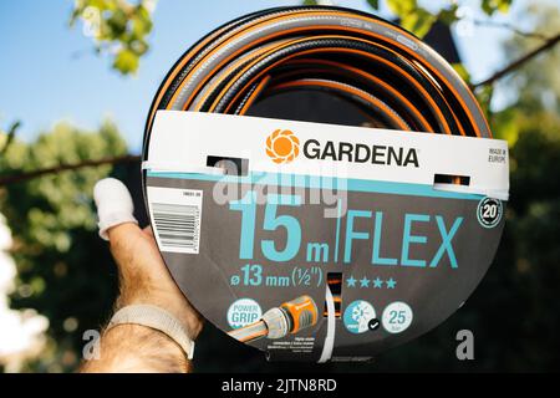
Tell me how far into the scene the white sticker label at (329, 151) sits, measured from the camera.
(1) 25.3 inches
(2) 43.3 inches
1
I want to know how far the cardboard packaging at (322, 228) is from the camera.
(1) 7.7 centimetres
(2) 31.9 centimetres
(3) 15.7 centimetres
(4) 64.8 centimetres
4
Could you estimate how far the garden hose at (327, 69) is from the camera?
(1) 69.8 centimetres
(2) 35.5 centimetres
1
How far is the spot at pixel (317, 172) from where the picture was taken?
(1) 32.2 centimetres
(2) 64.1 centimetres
2
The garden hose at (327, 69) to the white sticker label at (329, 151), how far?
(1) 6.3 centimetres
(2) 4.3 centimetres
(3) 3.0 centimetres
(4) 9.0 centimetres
4
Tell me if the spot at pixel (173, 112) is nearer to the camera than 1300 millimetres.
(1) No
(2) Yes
2
